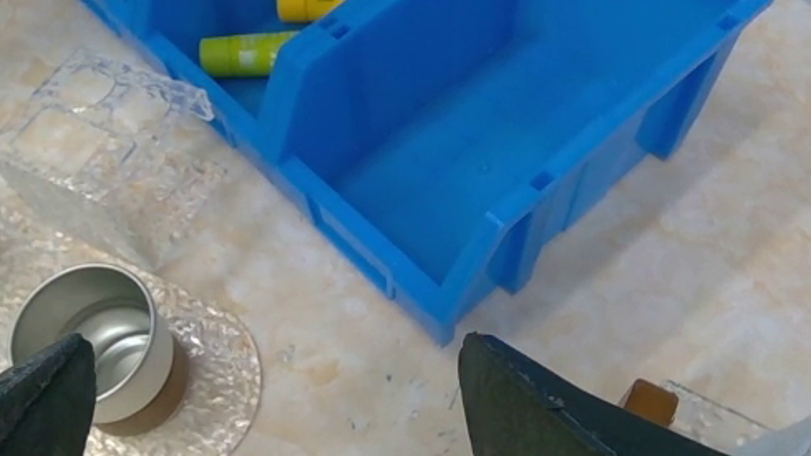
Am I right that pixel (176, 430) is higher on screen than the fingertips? No.
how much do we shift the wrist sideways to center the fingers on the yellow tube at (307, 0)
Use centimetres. Maybe 1 centimetre to the right.
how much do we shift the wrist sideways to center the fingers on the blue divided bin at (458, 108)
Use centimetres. Maybe 11 centimetres to the right.
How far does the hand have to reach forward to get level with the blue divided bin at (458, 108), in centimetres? Around 31 centimetres forward.
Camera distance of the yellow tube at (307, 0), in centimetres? I'd estimate 53 centimetres.
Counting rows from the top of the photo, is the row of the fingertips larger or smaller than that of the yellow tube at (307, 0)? The row number is larger for the fingertips.
